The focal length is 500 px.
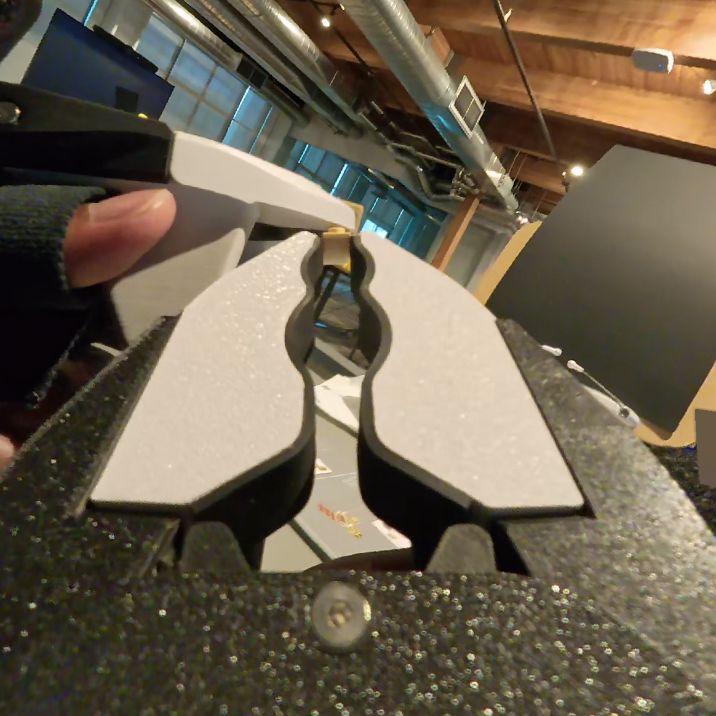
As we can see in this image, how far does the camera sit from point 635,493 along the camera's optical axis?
7.1 cm

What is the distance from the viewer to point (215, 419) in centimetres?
7.6

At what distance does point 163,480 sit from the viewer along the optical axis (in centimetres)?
6.9

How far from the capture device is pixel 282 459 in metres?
0.072

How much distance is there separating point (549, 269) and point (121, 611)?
78.7 cm

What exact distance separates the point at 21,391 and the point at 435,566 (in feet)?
0.358

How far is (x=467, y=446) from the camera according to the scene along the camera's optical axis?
0.247 feet

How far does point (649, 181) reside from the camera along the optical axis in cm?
77.1

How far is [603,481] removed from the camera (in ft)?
0.237

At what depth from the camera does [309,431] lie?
0.076 m

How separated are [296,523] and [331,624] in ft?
1.031

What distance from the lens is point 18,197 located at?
103 mm

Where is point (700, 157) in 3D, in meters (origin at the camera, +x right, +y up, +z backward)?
(3.298, 1.973, -4.672)

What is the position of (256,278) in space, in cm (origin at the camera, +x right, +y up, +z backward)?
(-2.2, 1.8, -10.3)

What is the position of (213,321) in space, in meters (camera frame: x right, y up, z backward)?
(-0.028, 0.008, -0.093)
